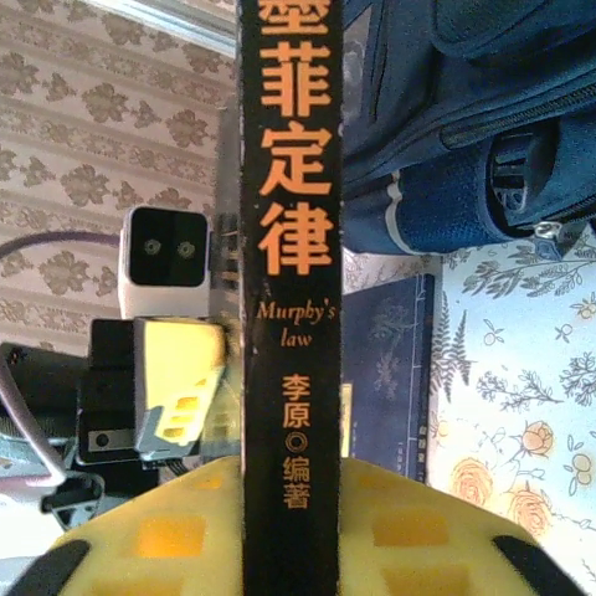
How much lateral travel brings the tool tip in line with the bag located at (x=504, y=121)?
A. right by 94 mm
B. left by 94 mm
A
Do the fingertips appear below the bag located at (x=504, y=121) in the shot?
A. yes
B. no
A
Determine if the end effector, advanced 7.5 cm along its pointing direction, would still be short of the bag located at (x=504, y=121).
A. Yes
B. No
A
